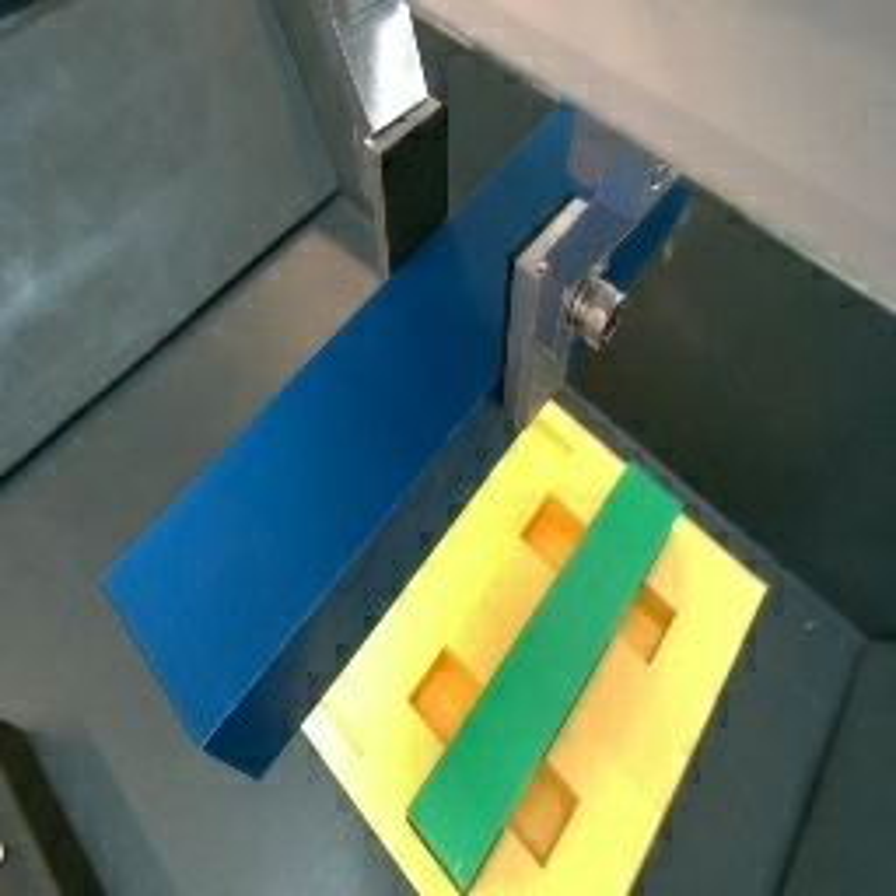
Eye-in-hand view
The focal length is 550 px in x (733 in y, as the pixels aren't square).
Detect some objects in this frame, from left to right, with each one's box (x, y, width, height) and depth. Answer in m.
- yellow board: [304, 406, 462, 490], 0.278 m
- green rectangular block: [410, 466, 272, 426], 0.260 m

